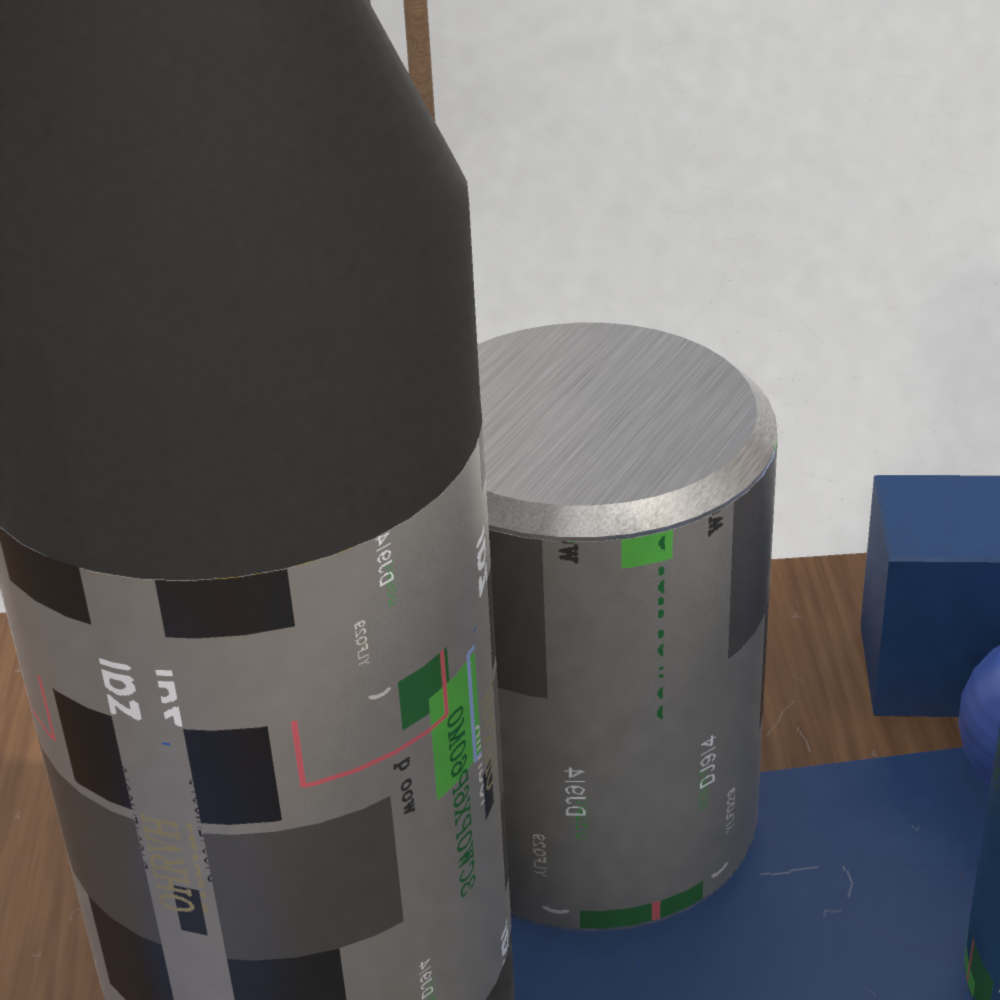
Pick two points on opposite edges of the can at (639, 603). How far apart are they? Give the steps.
Physical size ≈ 12.4 cm
Edge pixels: (623, 324), (658, 921)
Size in the image = √((658 − 623)² + (921 − 324)²) = 598 px
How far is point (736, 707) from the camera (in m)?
0.36
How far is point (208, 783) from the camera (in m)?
0.26
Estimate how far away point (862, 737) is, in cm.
43.1
